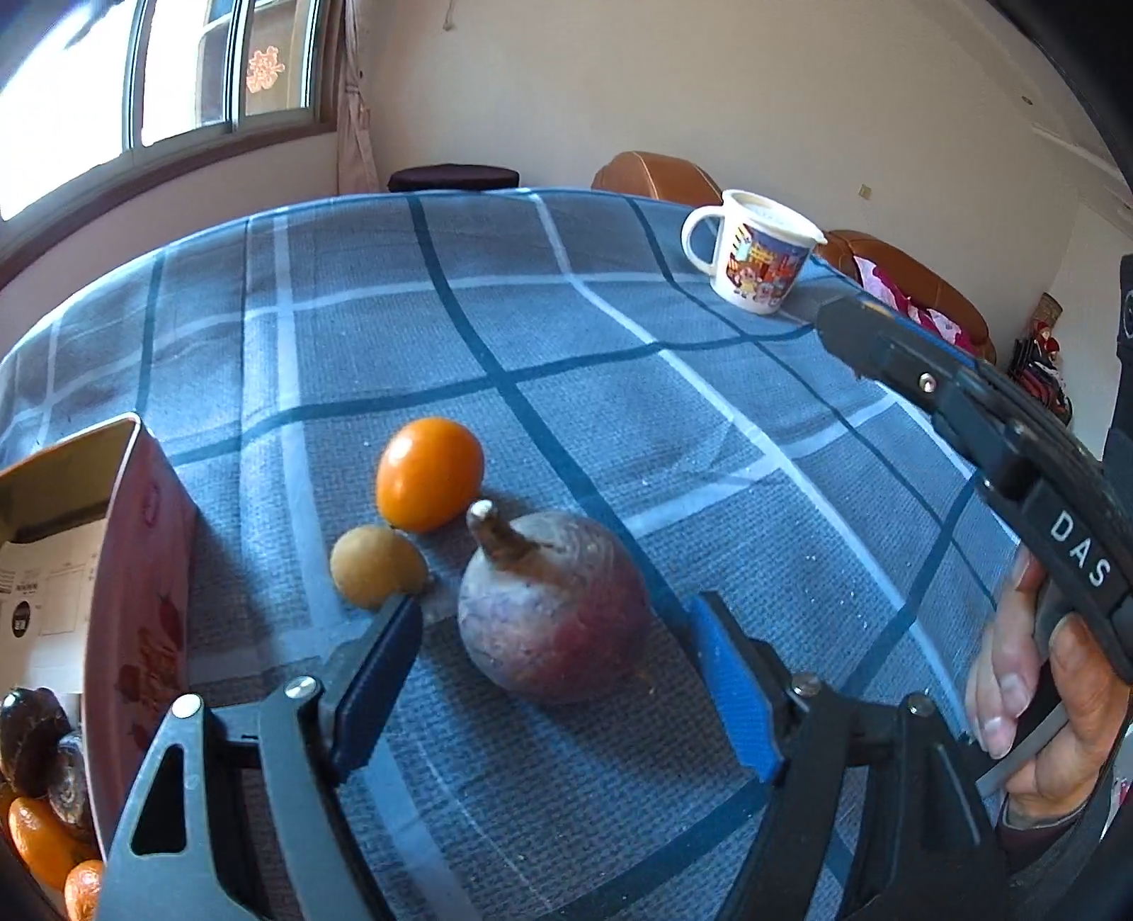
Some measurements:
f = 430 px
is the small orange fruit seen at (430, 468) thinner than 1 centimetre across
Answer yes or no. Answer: No
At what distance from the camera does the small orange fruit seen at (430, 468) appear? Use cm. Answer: Roughly 13 centimetres
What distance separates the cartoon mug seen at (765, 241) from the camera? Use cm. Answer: Roughly 29 centimetres
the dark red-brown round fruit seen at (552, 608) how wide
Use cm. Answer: Roughly 5 centimetres
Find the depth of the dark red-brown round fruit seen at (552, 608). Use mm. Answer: Roughly 91 millimetres
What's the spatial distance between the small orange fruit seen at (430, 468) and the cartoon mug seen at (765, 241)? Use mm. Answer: Roughly 327 millimetres
